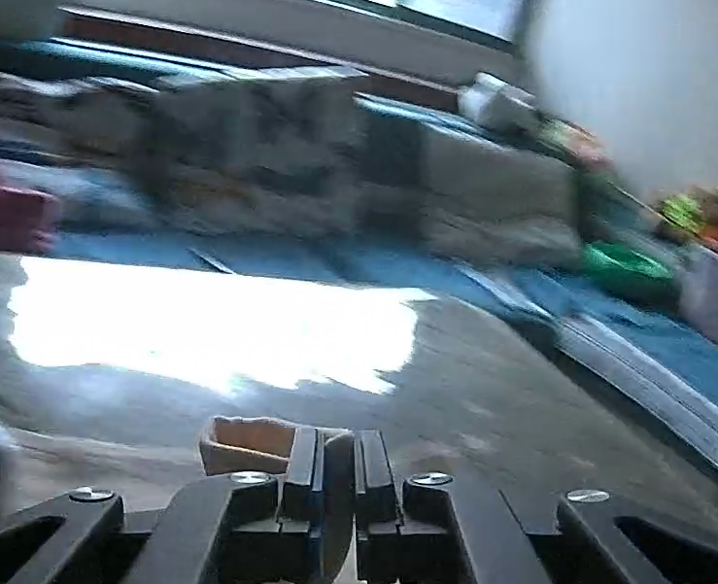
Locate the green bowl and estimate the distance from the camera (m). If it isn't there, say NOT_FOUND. (626, 258), 2.3 m
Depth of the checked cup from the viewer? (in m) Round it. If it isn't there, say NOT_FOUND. NOT_FOUND
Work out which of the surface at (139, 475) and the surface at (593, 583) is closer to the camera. the surface at (593, 583)
